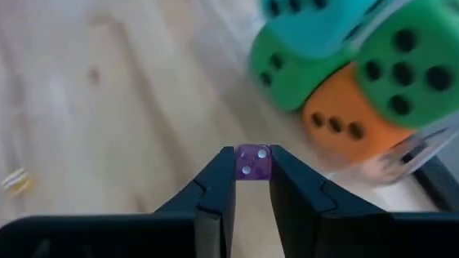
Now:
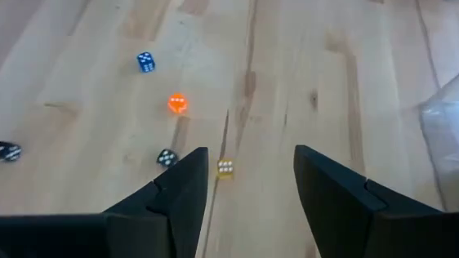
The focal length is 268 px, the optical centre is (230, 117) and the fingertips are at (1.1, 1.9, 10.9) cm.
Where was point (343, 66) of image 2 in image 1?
[114, 34]
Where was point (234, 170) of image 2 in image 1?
[32, 178]
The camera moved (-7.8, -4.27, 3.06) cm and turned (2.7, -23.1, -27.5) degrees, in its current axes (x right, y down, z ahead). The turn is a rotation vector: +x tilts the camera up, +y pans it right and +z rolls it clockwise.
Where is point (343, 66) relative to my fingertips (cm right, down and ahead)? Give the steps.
Same point in image 1: (114, 34)
Lens distortion: small
Corrected for the turn = (114, 34) rotated by (-2.7, 23.1, 27.5) degrees = (269, 35)
Shift in x = 269 - 343 = -74 px
Pixels from centre = 269 - 230 = 39 px
Depth = (focal length * move right - pixels from centre * move ahead) / shift = (268 * (-7.8) - 39 * 3.06) / (-74) = (-2090.4 - 119.34) / (-74) = -2209.74 / (-74) = 29.9 cm
Right of the camera = (x - centre x) * depth / focal length = (343 - 230) * 29.9 / 268 = 12.6 cm
Down from the camera = (y - centre y) * depth / focal length = (66 - 117) * 29.9 / 268 = -5.7 cm
From the fingertips = (right, down, depth) - fingertips = (12.6, -5.7, 29.9) - (1.1, 1.9, 10.9) = (11.5, -7.6, 19.0) cm
If I closed now, would that point be between the fingertips? no
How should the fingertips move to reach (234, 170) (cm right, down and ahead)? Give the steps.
Same point in image 1: (32, 178)
Lens distortion: small
Corrected for the turn = (32, 178) rotated by (-2.7, 23.1, 27.5) degrees = (156, 120)
Shift in x = 156 - 234 = -78 px
Pixels from centre = 156 - 230 = -74 px
Depth = (focal length * move right - pixels from centre * move ahead) / shift = (268 * (-7.8) - (-74) * 3.06) / (-78) = (-2090.4 - (-226.44)) / (-78) = -1863.96 / (-78) = 23.9 cm
Right of the camera = (x - centre x) * depth / focal length = (234 - 230) * 23.9 / 268 = 0.4 cm
Down from the camera = (y - centre y) * depth / focal length = (170 - 117) * 23.9 / 268 = 4.7 cm
From the fingertips = (right, down, depth) - fingertips = (0.4, 4.7, 23.9) - (1.1, 1.9, 10.9) = (-0.7, 2.8, 13.0) cm
If I closed now, would that point be between the fingertips? no
